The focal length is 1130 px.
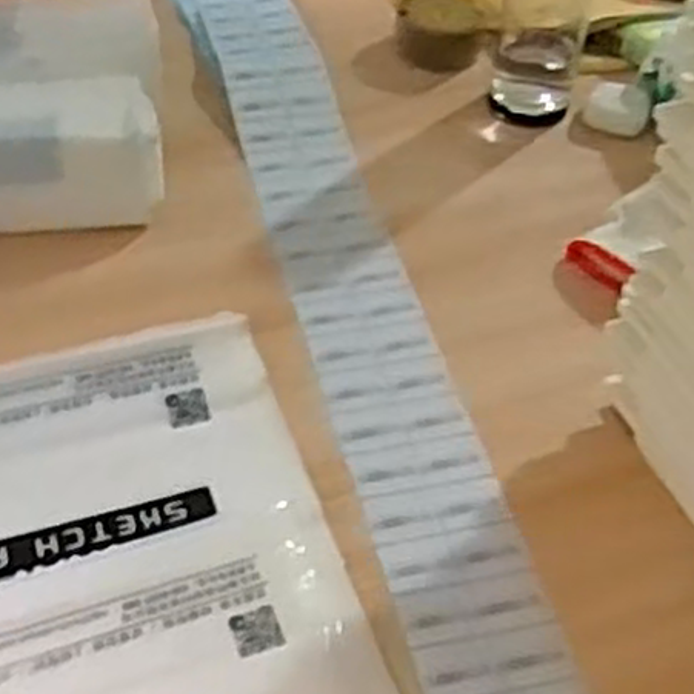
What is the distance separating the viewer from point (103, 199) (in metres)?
0.736

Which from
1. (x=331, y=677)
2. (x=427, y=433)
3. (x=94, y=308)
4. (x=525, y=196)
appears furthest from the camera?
(x=525, y=196)

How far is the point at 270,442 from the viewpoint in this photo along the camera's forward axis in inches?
25.31

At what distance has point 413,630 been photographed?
0.572m

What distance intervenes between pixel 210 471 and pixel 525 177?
1.189 ft

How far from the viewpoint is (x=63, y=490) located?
614 mm

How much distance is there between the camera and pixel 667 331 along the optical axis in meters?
0.600

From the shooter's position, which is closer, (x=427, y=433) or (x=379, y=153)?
(x=427, y=433)

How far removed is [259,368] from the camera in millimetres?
679

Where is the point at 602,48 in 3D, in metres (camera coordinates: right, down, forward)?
(0.212, -0.247, 0.946)

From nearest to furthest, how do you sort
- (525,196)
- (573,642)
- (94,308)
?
(573,642) < (94,308) < (525,196)

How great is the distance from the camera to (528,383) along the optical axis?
711 millimetres

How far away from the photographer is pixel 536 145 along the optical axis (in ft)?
2.832

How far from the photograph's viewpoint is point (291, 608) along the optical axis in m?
0.564

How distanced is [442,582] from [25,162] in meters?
0.369

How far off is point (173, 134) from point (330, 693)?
0.457 metres

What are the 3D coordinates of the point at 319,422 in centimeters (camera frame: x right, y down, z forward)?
(-1.6, 4.4, 65.7)

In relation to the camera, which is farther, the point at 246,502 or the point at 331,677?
the point at 246,502

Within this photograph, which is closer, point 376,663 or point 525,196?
point 376,663

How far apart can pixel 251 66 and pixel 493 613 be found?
19.04 inches

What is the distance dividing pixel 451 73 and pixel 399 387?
1.108ft

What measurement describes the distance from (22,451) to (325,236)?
25.9cm

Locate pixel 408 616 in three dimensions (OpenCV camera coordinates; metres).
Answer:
(0.031, 0.137, 0.577)
